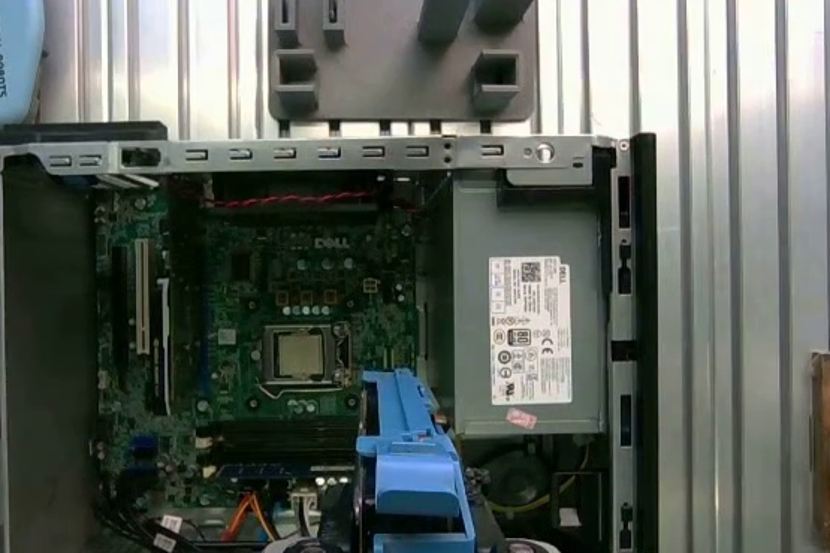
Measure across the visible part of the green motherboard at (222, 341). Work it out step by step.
Actual size: about 24.2 cm
Endpoints: (99, 343), (416, 339)
Size in the image = sqrt((416 - 99)^2 + (343 - 339)^2) = 317 px
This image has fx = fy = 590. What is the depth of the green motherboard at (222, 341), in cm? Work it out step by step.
Depth = focal length * actual size / size in the image = 590 * 24.2 / 317 = 45.0 cm
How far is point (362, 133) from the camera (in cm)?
46.3
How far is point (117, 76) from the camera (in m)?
0.46
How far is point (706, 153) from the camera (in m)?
0.47
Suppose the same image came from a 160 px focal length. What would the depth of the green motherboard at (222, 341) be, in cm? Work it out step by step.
Depth = focal length * actual size / size in the image = 160 * 24.2 / 317 = 12.2 cm
